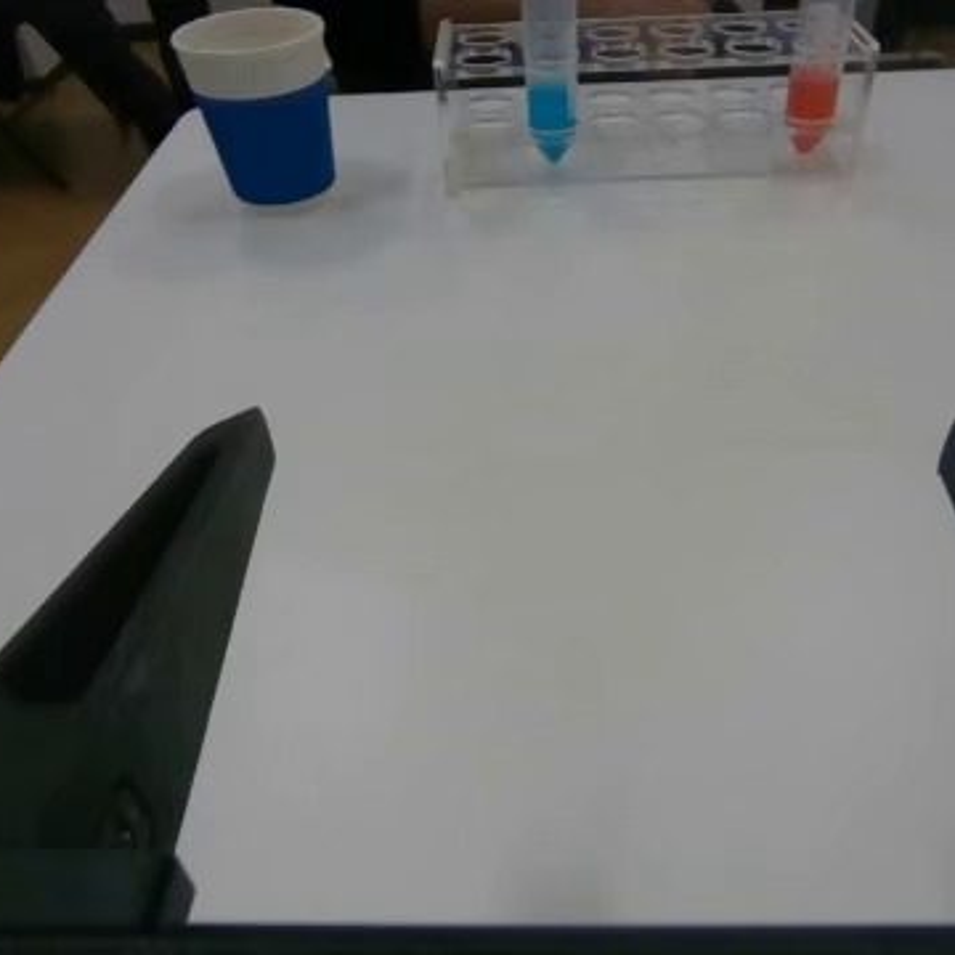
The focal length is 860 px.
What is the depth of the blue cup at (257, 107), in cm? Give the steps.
Real span: about 6.5 cm
Edge pixels: (202, 116), (328, 97)
Span in the image = sqrt((328 - 202)^2 + (116 - 97)^2) = 127 px
Distance = focal length * real span / span in the image = 860 * 6.5 / 127 = 44.0 cm
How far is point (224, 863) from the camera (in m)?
0.22
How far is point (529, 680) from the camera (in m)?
0.26
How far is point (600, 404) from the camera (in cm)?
34.8
